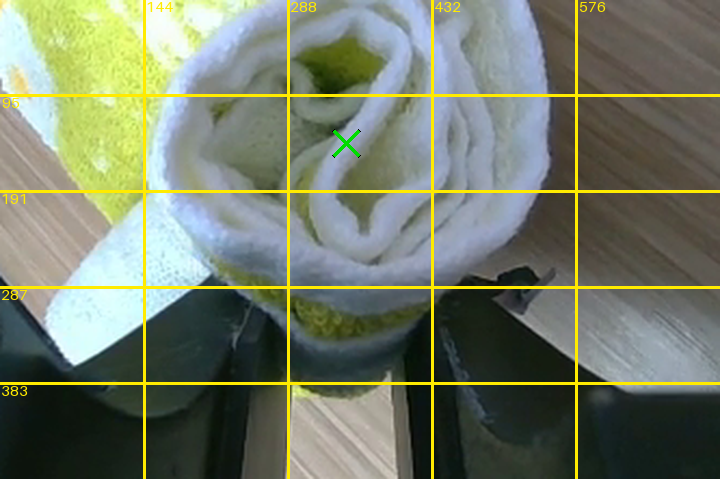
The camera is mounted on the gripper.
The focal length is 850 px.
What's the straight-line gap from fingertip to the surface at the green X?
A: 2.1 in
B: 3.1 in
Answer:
A
